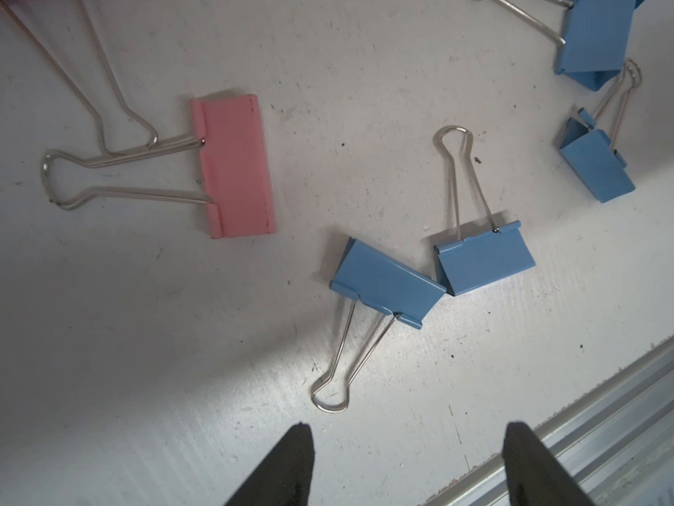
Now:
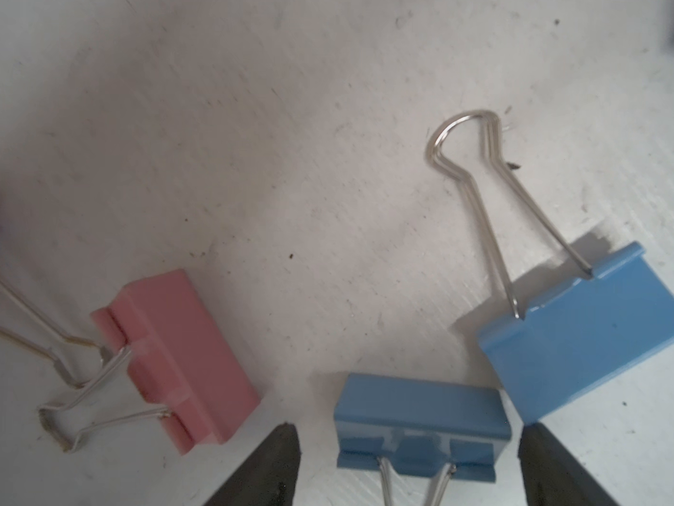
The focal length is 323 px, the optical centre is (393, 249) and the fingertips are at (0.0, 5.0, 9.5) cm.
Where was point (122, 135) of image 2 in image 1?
[259, 2]
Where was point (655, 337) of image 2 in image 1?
[517, 266]
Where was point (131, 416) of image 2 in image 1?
[160, 195]
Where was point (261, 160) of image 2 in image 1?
[349, 78]
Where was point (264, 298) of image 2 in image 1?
[312, 161]
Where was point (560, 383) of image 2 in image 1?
[472, 276]
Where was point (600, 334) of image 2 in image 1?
[495, 258]
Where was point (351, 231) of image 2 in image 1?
[385, 149]
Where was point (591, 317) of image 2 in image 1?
[493, 249]
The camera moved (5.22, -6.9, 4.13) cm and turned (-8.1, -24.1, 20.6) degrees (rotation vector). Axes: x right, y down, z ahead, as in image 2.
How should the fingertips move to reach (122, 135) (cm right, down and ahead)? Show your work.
Match in image 1: (259, 2)
Lens distortion: small
With the camera's turn undone = (259, 2) rotated by (8.1, 24.1, -20.6) degrees = (311, 3)
Disparity in x = 311 - 122 = 189 px
Pixels from centre = 311 - 393 = -82 px
Depth = (focal length · move right - pixels from centre · move ahead) / disparity = (323 · 5.22 - (-82) · 4.13) / 189 = (1686.06 - (-338.66)) / 189 = 2024.72 / 189 = 10.7 cm
Right of the camera ≈ -9.0 cm
Down from the camera ≈ -3.6 cm
From the fingertips = (right, down, depth) - fingertips = (-9.0, -3.6, 10.7) - (0.0, 5.0, 9.5) = (-9.0, -8.6, 1.2) cm
Would the fingertips close on that exact spot? no
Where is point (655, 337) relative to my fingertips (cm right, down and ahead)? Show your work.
Match in image 1: (517, 266)
Lens distortion: small
With the camera's turn undone = (517, 266) rotated by (8.1, 24.1, -20.6) degrees = (705, 128)
Disparity in y = 128 - 337 = -209 px
Pixels from centre = 128 - 249 = -121 px
Depth = (focal length · move down - pixels from centre · move ahead) / disparity = (323 · (-6.9) - (-121) · 4.13) / (-209) = (-2228.7 - (-499.73)) / (-209) = -1728.97 / (-209) = 8.3 cm
Right of the camera ≈ 6.7 cm
Down from the camera ≈ 2.1 cm
From the fingertips = (right, down, depth) - fingertips = (6.7, 2.1, 8.3) - (0.0, 5.0, 9.5) = (6.7, -2.9, -1.2) cm
Would the fingertips close on that exact spot? no
